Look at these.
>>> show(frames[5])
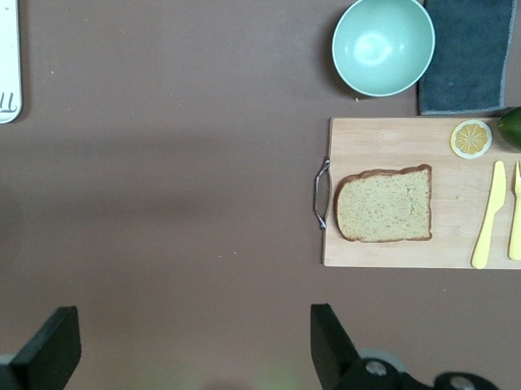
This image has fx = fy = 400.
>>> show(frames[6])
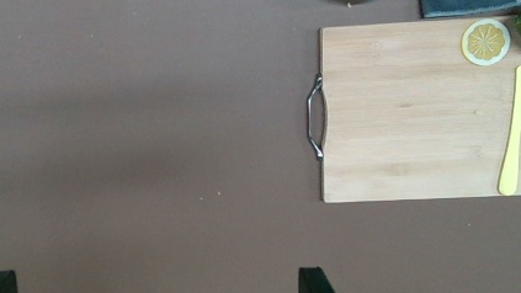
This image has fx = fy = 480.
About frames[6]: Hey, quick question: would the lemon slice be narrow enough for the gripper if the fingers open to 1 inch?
no
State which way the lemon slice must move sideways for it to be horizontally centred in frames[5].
left
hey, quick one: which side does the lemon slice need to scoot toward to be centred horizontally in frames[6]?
left
